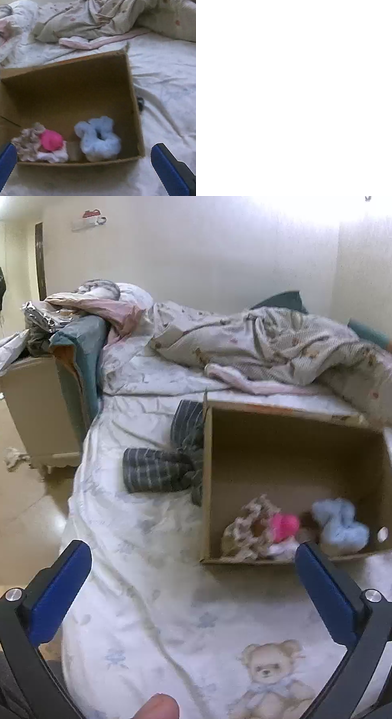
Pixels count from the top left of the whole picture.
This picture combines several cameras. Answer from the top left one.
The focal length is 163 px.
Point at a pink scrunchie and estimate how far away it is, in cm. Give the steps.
Location: (51, 140)
Endpoints: (43, 132), (60, 150)
Size in pixels = √((60 − 43)² + (150 − 132)²) = 25 px
Actual size ≈ 5.0 cm
Depth = focal length × actual size ÷ size in pixels = 163 × 5.0 ÷ 25 = 32.6 cm
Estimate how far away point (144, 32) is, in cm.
69.0
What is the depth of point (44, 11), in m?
0.997
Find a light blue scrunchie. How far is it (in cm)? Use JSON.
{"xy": [98, 139], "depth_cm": 29.6}
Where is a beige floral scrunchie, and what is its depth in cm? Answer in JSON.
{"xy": [27, 143], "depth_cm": 31.6}
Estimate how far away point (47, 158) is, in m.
0.303
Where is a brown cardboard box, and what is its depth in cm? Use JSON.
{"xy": [65, 85], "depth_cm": 37.4}
